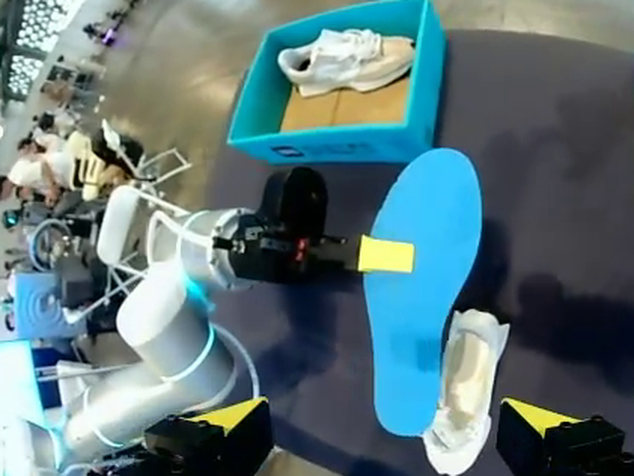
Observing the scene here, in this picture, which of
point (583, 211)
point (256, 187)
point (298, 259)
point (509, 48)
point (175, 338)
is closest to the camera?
point (298, 259)

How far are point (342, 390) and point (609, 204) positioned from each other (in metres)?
0.590

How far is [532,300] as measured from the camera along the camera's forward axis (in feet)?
1.307

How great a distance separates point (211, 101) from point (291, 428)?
2530 mm

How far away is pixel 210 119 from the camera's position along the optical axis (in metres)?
2.360

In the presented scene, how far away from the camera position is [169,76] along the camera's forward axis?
305.3cm

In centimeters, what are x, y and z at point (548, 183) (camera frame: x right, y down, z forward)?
(36.1, -10.5, 40.6)

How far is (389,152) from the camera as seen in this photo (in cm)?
51.8

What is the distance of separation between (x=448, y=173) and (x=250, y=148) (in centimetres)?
46.5

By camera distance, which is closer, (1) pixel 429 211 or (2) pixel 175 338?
(1) pixel 429 211

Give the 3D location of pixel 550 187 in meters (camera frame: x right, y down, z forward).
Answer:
(0.362, -0.097, 0.404)

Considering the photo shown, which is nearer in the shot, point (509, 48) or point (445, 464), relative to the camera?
point (445, 464)

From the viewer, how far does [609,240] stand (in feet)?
1.109

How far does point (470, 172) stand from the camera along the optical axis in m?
0.226

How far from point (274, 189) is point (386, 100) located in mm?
406

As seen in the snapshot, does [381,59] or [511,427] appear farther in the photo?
[381,59]

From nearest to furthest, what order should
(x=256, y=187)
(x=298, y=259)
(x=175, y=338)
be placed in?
(x=298, y=259), (x=175, y=338), (x=256, y=187)

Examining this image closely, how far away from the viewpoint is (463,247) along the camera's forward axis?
0.706 feet

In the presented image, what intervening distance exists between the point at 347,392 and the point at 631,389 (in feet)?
1.731

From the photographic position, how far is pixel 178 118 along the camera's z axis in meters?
2.680

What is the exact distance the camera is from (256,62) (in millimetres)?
615

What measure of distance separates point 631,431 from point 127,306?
78.7 centimetres

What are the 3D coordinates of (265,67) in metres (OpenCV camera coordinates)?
(-0.131, -0.383, 0.634)
